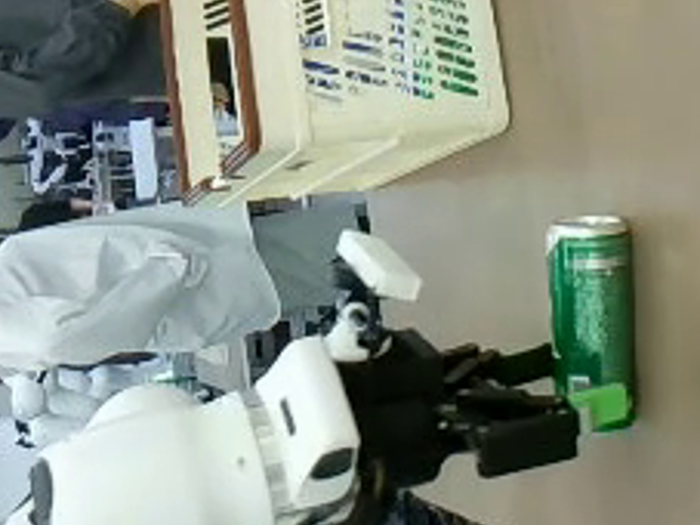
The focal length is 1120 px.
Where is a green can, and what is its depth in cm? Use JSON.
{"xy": [590, 251], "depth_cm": 66.4}
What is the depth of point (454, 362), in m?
0.67
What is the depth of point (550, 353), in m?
0.70
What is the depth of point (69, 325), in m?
1.86
